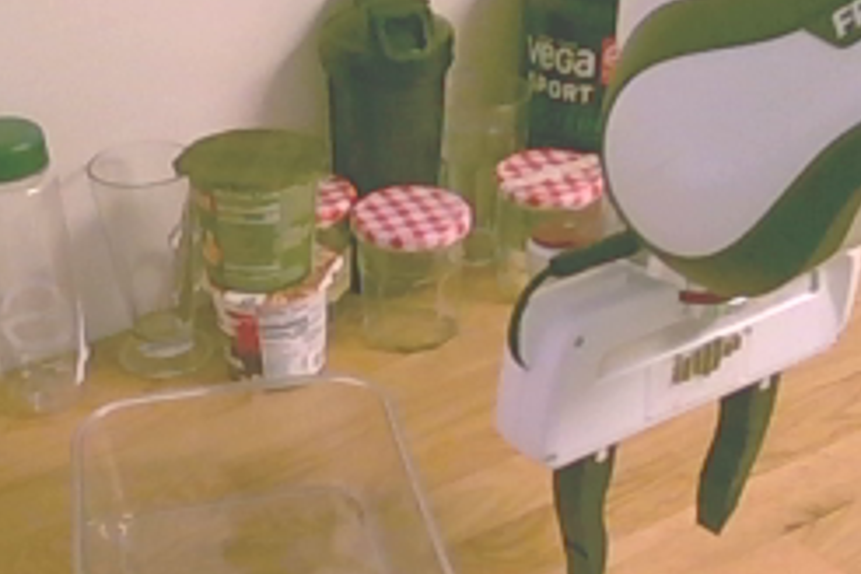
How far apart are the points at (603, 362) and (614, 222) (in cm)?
6.0
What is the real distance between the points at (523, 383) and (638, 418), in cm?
6.6
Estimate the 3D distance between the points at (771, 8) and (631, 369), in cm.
21.7
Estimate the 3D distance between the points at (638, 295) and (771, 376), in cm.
12.8
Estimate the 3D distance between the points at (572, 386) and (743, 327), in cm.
10.4
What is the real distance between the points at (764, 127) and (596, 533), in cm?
28.0
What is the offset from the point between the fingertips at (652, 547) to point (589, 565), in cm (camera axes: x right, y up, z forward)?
-3.9, -0.7, -3.5
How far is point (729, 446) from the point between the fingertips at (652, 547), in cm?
6.5
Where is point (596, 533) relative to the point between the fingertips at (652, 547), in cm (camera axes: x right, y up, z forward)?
-3.9, 0.9, -5.2
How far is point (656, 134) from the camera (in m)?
0.439
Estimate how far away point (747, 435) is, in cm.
69.0
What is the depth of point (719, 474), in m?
0.709
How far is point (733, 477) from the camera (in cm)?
70.1
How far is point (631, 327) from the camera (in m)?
0.590
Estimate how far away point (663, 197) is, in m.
0.445
